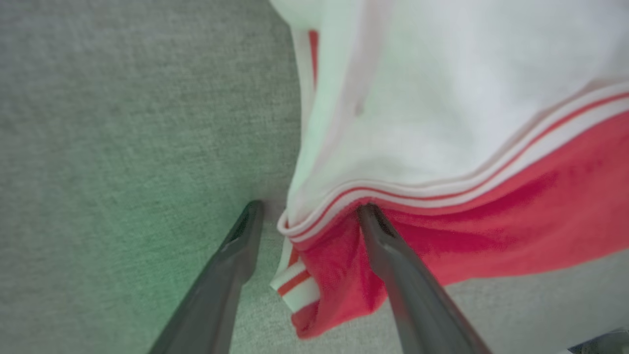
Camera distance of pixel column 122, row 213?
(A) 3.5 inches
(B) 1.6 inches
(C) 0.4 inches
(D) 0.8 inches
A
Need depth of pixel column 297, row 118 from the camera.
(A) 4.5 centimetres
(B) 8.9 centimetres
B
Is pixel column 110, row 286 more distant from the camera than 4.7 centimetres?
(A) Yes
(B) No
A
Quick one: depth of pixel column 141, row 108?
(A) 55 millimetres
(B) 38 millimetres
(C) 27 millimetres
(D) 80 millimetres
D
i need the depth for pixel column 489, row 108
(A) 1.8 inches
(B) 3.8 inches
B
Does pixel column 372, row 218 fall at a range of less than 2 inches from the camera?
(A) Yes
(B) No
B
